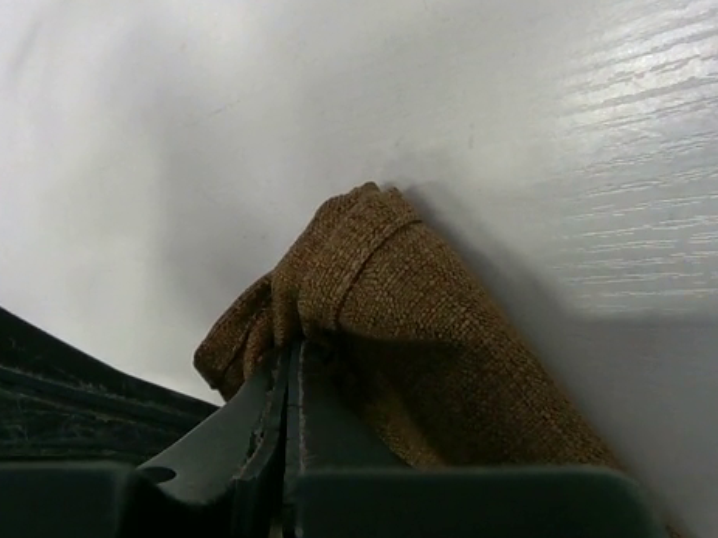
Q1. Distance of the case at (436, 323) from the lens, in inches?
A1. 5.0 in or so.

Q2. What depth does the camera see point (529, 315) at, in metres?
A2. Approximately 0.131 m.

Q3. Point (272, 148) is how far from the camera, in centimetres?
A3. Looks like 18.3 cm.

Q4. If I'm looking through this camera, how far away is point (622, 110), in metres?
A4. Around 0.108 m.

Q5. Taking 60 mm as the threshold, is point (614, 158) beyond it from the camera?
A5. Yes.

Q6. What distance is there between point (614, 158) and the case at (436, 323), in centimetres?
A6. I'd say 4.5 cm.

